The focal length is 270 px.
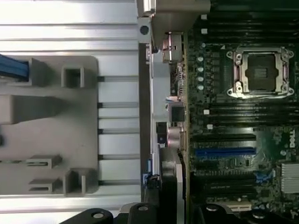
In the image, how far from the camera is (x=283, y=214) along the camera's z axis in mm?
397

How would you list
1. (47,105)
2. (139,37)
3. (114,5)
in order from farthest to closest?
(114,5) > (47,105) > (139,37)

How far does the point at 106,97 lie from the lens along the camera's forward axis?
0.408 metres

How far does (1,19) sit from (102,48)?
15.9 cm

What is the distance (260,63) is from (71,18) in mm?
291

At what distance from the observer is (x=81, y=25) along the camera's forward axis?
0.403 m

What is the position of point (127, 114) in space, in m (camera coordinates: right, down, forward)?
(-0.034, 0.004, 0.409)

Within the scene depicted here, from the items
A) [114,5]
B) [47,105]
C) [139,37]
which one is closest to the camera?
[139,37]

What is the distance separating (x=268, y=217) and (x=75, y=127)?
344 mm

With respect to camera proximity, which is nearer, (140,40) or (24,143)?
(140,40)

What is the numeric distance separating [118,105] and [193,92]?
116 mm

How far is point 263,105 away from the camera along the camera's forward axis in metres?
0.388

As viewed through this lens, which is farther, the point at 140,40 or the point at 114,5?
the point at 114,5

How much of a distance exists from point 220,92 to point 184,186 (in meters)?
0.274

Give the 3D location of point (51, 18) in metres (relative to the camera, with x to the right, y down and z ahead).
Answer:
(-0.147, -0.141, 0.403)

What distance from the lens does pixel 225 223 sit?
0.307 feet

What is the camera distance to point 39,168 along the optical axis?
402 millimetres

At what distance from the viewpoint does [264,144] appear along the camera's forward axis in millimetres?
392

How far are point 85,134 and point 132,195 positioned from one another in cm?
11.8

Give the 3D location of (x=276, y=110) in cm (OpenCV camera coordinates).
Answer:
(19.1, -0.3, 38.8)

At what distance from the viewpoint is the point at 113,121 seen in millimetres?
410

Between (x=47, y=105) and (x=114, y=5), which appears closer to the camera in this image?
(x=47, y=105)

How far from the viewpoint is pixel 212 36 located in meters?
0.382
